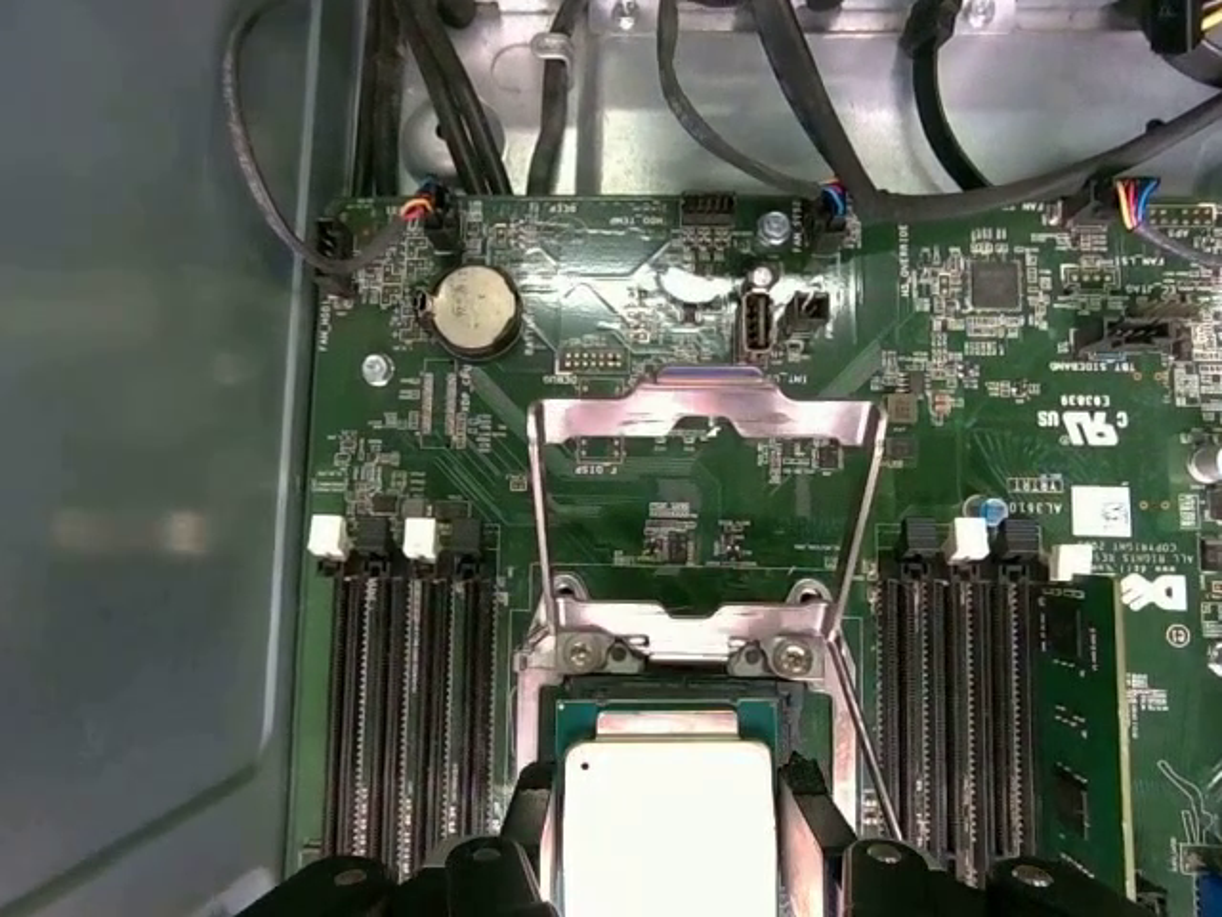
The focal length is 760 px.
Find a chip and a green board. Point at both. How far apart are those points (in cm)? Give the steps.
Chip: pixel (995, 277), depth ≈ 17.7 cm
Green board: pixel (957, 325), depth ≈ 17.7 cm
Offset in the image plane ≈ 1.5 cm
Depth offset = 17.7 - 17.7 = 0.0 cm
Straight-line distance = √(offset in the image plane² + depth offset²) = √(1.5² + 0.0²) = 1.5 cm
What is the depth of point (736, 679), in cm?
15.9
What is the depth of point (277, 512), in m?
0.172
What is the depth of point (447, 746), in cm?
17.1
